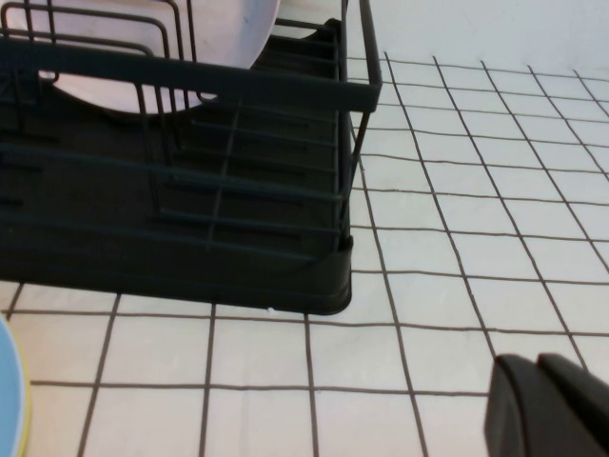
| pixel (70, 272) depth | 12 in |
| pixel (557, 91)–pixel (96, 256) distance | 18 in |
| depth to pixel (557, 91) | 22 in |
